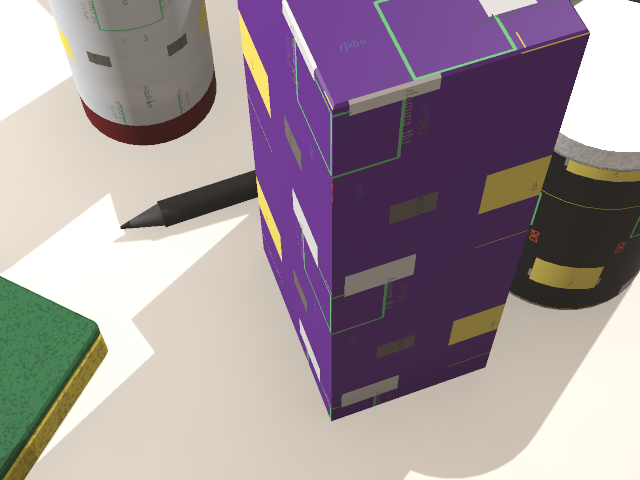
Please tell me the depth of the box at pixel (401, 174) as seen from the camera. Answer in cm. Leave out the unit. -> 27.9
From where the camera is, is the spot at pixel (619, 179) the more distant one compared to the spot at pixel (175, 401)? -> no
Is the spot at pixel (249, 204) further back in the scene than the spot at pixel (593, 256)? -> yes
